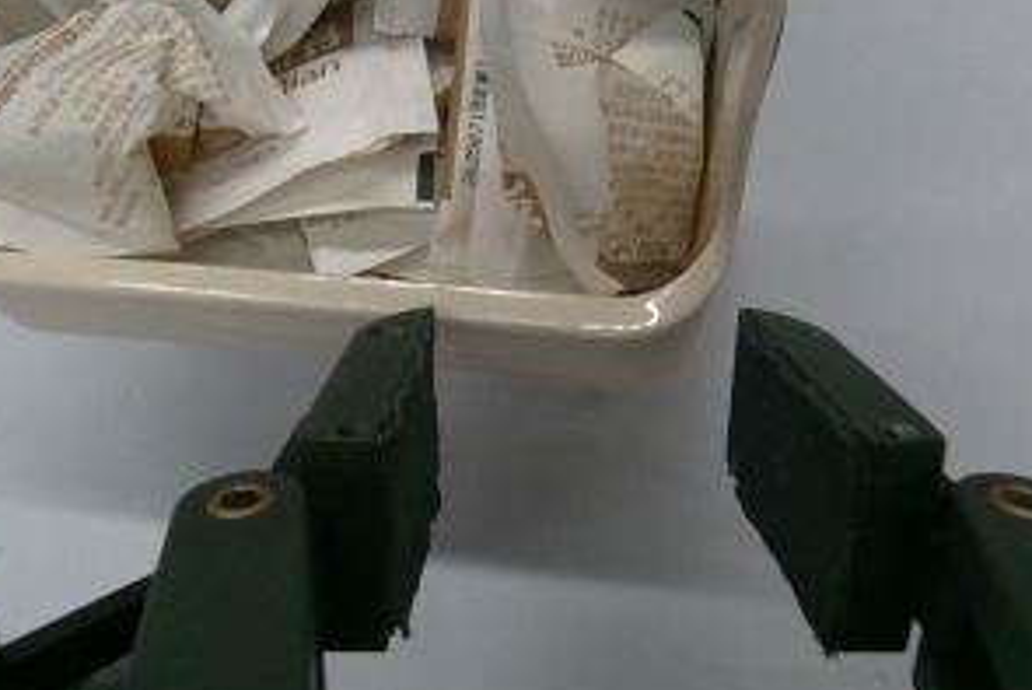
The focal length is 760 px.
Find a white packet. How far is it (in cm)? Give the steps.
Position in the image: (12, 162)
Endpoints: (22, 42), (129, 255)
Apparent size = √((129 - 22)² + (255 - 42)²) = 238 px
True size ≈ 3.8 cm
Distance from the camera = focal length · true size / apparent size = 760 · 3.8 / 238 = 12.1 cm
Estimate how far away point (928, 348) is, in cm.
15.8
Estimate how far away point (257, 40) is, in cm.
13.4
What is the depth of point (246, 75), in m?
0.128
